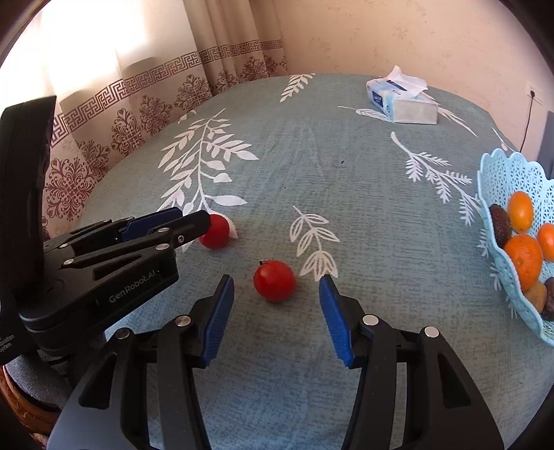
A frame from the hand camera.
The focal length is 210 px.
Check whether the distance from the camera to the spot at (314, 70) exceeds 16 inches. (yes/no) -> Yes.
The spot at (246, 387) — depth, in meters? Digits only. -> 0.099
